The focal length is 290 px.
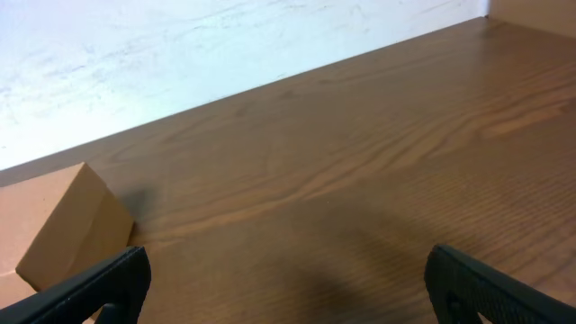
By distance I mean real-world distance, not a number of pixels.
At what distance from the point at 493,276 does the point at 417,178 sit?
0.26 m

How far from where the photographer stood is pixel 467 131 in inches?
13.88

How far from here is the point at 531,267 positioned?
220 millimetres

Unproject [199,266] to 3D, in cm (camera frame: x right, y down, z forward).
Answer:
(-8.7, 10.8, 29.6)

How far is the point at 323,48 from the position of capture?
59.5cm

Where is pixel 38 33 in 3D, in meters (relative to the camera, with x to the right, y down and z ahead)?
(-0.413, -0.212, 0.484)

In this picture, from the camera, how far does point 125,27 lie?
1.654 ft

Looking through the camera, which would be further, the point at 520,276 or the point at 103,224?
the point at 103,224

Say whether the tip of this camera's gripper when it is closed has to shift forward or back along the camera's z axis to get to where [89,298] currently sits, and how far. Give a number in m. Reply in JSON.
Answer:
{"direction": "back", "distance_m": 0.026}

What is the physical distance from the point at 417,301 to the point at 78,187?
1.076 ft

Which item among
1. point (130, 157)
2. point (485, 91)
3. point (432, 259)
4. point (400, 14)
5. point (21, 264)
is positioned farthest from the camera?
point (400, 14)

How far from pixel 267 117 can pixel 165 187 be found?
19.9 cm

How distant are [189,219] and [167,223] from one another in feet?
0.09

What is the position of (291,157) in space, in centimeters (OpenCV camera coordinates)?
(0.8, -0.5, 39.9)

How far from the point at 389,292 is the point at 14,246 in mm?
298

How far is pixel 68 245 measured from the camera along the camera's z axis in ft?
0.85

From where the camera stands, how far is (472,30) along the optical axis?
577 millimetres

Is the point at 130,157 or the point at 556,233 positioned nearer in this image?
the point at 556,233

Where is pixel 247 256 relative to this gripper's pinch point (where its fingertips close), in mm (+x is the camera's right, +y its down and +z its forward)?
(-38, 60, 196)

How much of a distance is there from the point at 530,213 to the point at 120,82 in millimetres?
640

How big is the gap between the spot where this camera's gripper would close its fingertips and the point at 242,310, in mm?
185

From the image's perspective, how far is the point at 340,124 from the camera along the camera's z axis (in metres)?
0.43

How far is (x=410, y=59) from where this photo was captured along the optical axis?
0.54 meters

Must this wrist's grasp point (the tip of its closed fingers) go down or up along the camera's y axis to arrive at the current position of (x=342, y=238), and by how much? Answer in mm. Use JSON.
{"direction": "down", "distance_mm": 40}

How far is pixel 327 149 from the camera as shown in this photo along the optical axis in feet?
1.29

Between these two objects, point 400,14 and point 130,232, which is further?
point 400,14

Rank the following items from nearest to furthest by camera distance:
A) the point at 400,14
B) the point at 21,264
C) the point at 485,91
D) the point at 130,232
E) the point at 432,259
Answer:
the point at 432,259
the point at 21,264
the point at 130,232
the point at 485,91
the point at 400,14
